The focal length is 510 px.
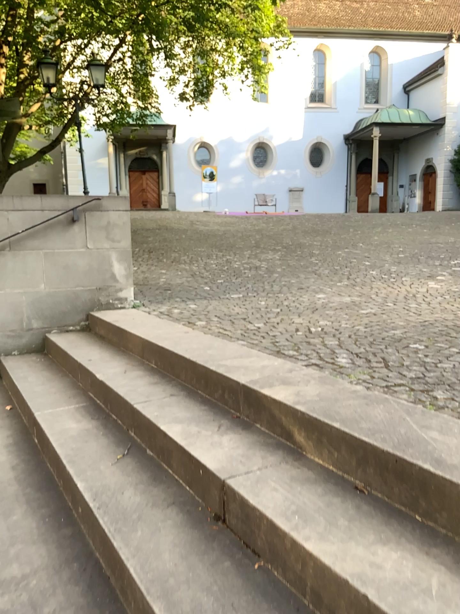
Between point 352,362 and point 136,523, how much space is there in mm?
1237

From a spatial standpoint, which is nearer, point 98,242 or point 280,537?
point 280,537

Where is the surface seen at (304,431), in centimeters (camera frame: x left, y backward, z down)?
(-26, -180, 46)

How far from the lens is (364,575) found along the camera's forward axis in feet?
3.72

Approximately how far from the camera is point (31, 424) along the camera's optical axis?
111 inches

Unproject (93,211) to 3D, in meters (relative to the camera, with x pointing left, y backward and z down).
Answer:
(1.09, -4.12, -0.72)

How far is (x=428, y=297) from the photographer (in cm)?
400

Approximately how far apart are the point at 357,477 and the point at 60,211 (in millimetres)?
3255

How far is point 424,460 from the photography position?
1322 mm

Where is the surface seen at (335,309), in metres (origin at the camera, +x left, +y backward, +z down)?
(-0.77, -3.70, 0.07)

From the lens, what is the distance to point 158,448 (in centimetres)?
204

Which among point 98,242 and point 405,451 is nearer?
point 405,451

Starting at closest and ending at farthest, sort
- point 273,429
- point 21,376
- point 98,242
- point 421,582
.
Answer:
1. point 421,582
2. point 273,429
3. point 21,376
4. point 98,242

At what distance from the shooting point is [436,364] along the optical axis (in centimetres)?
230

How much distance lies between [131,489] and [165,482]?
12cm

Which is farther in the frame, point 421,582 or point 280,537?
point 280,537

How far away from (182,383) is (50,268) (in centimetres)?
198

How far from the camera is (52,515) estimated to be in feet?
6.38

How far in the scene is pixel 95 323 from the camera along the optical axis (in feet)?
11.4

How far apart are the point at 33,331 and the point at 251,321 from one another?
1768 millimetres

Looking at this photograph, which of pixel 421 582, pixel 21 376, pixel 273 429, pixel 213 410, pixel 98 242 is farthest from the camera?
pixel 98 242

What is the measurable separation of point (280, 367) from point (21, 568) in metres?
1.18

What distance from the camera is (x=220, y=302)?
3971 mm
